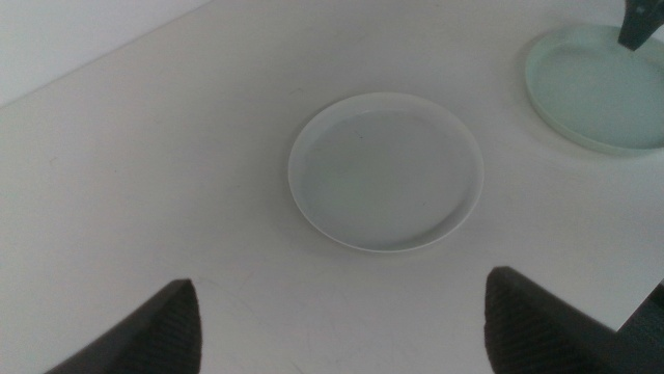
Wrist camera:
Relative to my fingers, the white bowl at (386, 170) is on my right.
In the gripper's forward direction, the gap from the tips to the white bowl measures 34 centimetres.
